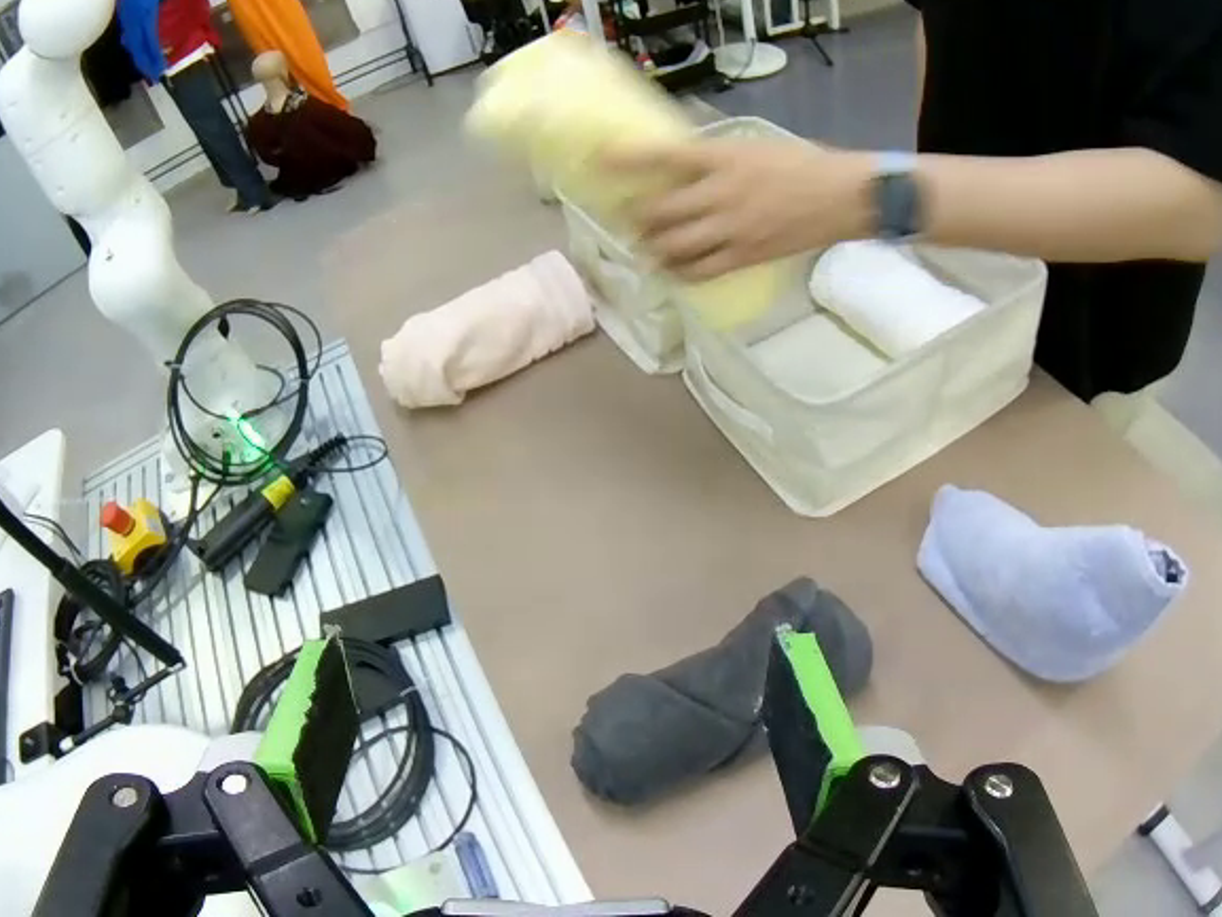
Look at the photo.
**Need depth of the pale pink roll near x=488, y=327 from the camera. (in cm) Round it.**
77 centimetres

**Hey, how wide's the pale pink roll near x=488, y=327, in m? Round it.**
0.09 metres

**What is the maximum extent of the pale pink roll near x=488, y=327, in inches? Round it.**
9 inches

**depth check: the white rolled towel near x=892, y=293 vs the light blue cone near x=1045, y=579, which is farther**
the white rolled towel

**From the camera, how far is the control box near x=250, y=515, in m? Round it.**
0.93 metres

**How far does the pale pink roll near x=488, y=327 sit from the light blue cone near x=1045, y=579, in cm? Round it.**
56 centimetres

